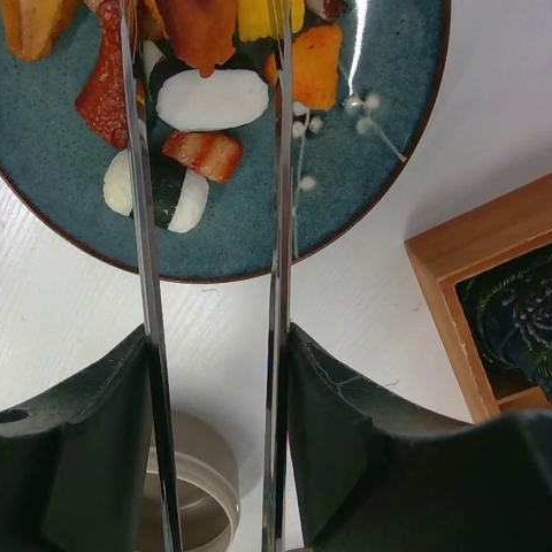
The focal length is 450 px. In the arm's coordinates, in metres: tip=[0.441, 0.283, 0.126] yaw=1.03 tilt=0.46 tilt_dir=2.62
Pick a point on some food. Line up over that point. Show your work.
Food: at (211, 99)
Where the gripper would land: (221, 236)
Error right in the picture ≈ -0.003 m
Error up in the picture ≈ 0.068 m
Picture right, in the arm's axes = (cos(yaw), sin(yaw)) = (cos(1.03), sin(1.03)) = (0.515, 0.857)
Picture up, in the arm's axes = (-sin(yaw), cos(yaw)) = (-0.857, 0.515)
Move = error right × picture right + error up × picture up = -0.003 × (0.515, 0.857) + 0.068 × (-0.857, 0.515) = (-0.060, 0.032) m
Target = tip + move = (0.441, 0.283) + (-0.060, 0.032) = (0.381, 0.315) m
Distance to move = √((-0.060)² + 0.032²) = 0.068 m
Lined up before moving (within 0.02 m)? 0.068 ≥ 0.02, so no
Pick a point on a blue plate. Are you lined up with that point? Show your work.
Blue plate: at (236, 242)
Where the gripper would land: (221, 236)
Error right in the picture ≈ 0.007 m
Error up in the picture ≈ -0.003 m
Picture right, in the arm's axes = (cos(yaw), sin(yaw)) = (cos(1.03), sin(1.03)) = (0.515, 0.857)
Picture up, in the arm's axes = (-sin(yaw), cos(yaw)) = (-0.857, 0.515)
Move = error right × picture right + error up × picture up = 0.007 × (0.515, 0.857) + (-0.003) × (-0.857, 0.515) = (0.006, 0.004) m
Target = tip + move = (0.441, 0.283) + (0.006, 0.004) = (0.447, 0.287) m
Distance to move = √(0.006² + 0.004²) = 0.007 m
Lined up (within 0.02 m)? 0.007 < 0.02, so yes
